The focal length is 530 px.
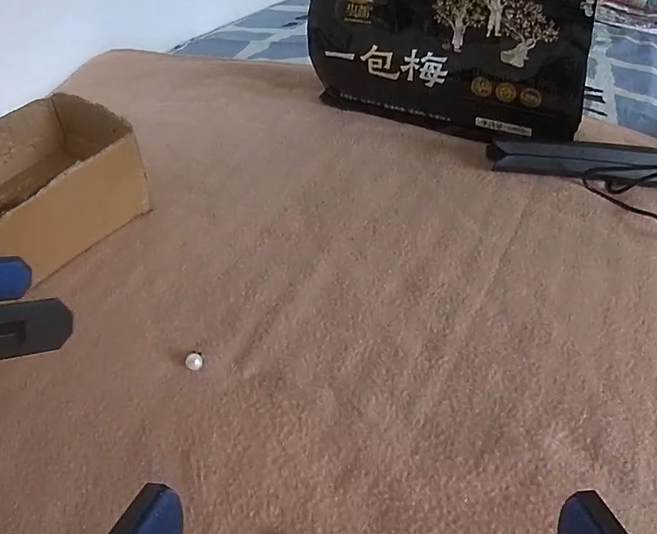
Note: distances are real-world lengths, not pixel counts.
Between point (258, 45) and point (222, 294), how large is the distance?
1.664ft

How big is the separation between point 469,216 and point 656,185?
17.9cm

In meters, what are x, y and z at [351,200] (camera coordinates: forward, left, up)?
(0.361, -0.016, 0.046)

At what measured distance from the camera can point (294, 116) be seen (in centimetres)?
47.2

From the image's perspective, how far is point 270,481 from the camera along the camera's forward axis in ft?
0.68

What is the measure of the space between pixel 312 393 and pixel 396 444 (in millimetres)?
47

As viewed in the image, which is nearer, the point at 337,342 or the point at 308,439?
the point at 308,439

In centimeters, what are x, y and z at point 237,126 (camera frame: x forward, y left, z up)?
(46.2, 8.2, 12.8)

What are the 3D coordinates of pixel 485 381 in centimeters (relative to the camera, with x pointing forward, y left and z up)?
(24.2, -7.5, -5.4)

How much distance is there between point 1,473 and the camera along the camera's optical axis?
213 mm

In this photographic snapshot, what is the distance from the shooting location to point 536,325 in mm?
266

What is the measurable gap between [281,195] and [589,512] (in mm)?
317

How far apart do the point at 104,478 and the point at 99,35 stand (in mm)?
622

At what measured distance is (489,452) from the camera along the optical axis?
21.2cm

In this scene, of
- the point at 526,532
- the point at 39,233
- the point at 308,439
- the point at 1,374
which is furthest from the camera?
the point at 39,233

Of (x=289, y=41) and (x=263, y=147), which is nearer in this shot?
(x=263, y=147)

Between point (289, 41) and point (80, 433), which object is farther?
point (289, 41)

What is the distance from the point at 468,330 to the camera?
0.27m

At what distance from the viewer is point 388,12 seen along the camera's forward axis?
404 mm

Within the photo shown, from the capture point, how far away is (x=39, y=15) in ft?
1.73

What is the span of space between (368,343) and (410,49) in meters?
0.27

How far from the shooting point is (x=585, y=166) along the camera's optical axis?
1.215 feet

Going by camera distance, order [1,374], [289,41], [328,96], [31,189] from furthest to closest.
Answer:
1. [289,41]
2. [328,96]
3. [31,189]
4. [1,374]
